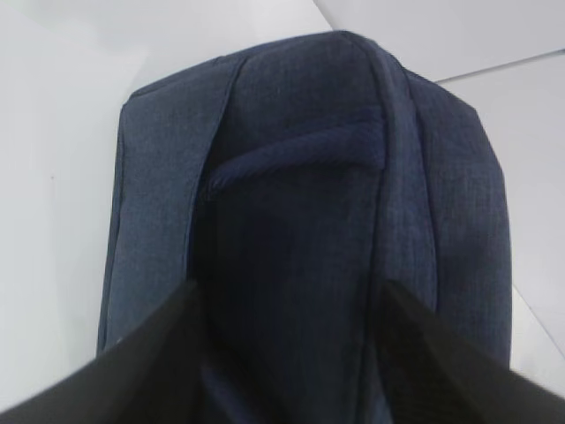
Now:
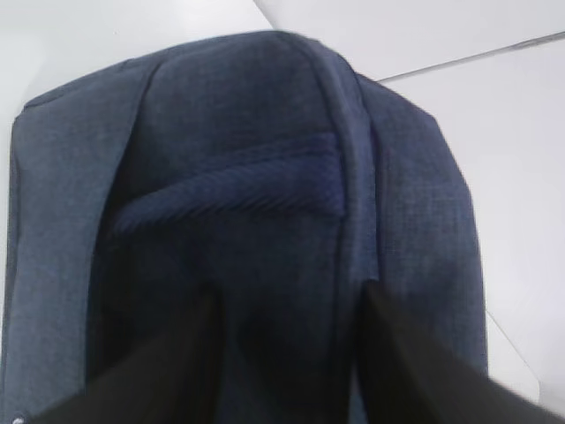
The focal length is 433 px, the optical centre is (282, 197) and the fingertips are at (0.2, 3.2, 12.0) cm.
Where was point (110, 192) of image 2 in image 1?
[208, 156]
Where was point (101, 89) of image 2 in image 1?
[198, 79]
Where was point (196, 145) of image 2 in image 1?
[274, 120]
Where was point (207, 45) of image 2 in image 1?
[285, 43]
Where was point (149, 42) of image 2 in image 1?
[226, 44]
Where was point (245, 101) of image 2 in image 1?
[315, 84]
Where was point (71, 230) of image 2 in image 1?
[174, 188]
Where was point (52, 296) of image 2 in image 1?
[156, 239]
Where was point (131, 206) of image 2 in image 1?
[223, 166]
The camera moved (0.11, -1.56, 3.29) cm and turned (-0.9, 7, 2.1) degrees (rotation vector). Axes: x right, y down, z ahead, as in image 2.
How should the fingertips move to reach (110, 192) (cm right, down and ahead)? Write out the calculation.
Same point in image 1: (208, 156)
Lens distortion: small
Without the rotation = (208, 156) rotated by (0.9, -7, -2.1) degrees = (150, 152)
Disparity in x = 150 - 110 = 40 px
Pixels from centre = 150 - 282 = -132 px
Depth = (focal length * move right - pixels from centre * move ahead) / disparity = (433 * 0.11 - (-132) * 3.29) / 40 = (47.63 - (-434.28)) / 40 = 481.91 / 40 = 12.0 cm
Right of the camera = (x - centre x) * depth / focal length = (110 - 282) * 12.0 / 433 = -4.8 cm
Down from the camera = (y - centre y) * depth / focal length = (192 - 197) * 12.0 / 433 = -0.1 cm
Offset = (right, down, depth) - fingertips = (-4.8, -0.1, 12.0) - (0.2, 3.2, 12.0) = (-5.0, -3.3, 0.0) cm
Is that point where the fingertips would close? no
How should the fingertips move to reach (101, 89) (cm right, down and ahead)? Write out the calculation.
Same point in image 1: (198, 79)
Lens distortion: small
Without the rotation = (198, 79) rotated by (0.9, -7, -2.1) degrees = (136, 72)
Disparity in x = 136 - 101 = 35 px
Pixels from centre = 136 - 282 = -146 px
Depth = (focal length * move right - pixels from centre * move ahead) / disparity = (433 * 0.11 - (-146) * 3.29) / 35 = (47.63 - (-480.34)) / 35 = 527.97 / 35 = 15.1 cm
Right of the camera = (x - centre x) * depth / focal length = (101 - 282) * 15.1 / 433 = -6.3 cm
Down from the camera = (y - centre y) * depth / focal length = (89 - 197) * 15.1 / 433 = -3.8 cm
Offset = (right, down, depth) - fingertips = (-6.3, -3.8, 15.1) - (0.2, 3.2, 12.0) = (-6.5, -7.0, 3.1) cm
Is that point where the fingertips would close? no
